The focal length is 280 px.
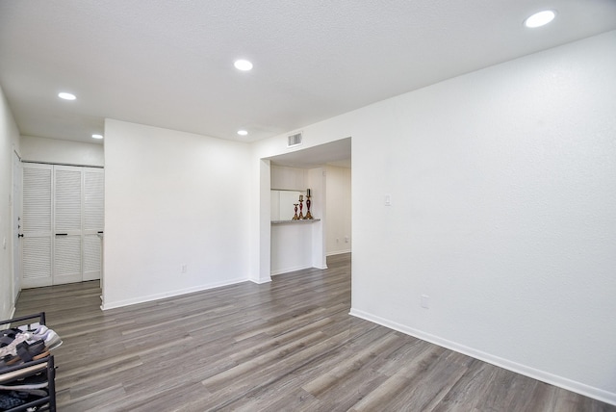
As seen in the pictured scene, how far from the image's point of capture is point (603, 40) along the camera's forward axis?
2000mm

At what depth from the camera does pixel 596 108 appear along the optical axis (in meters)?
2.03

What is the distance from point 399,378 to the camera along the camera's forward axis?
224 centimetres

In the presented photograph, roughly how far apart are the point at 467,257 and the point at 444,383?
1085mm

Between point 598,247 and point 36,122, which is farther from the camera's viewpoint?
point 36,122

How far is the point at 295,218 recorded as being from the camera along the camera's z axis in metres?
6.23

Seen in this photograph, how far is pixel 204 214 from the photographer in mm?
4750

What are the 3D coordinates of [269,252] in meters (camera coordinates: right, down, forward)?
(-0.73, 0.88, 5.29)

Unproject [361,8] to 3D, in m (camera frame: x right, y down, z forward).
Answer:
(0.33, -1.22, 1.74)

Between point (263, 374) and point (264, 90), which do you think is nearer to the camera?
point (263, 374)

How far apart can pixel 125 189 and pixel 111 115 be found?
1.00 m

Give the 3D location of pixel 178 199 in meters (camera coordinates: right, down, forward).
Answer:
(-2.05, -0.10, 4.45)

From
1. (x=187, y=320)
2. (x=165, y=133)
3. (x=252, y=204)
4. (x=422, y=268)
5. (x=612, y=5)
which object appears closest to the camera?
(x=612, y=5)

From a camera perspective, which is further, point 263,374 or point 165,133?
point 165,133

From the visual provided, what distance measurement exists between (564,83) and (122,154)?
4915mm

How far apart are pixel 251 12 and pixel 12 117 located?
13.2 feet

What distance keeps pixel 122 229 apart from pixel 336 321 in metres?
3.17

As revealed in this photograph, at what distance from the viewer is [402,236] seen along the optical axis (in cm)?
307

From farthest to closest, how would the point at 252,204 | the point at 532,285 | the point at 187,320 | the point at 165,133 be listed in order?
the point at 252,204 > the point at 165,133 > the point at 187,320 > the point at 532,285

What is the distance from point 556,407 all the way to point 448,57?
2.68 metres

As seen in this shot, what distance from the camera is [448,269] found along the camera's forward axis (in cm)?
273

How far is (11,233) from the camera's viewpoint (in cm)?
369

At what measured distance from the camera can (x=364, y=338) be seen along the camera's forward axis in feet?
9.60
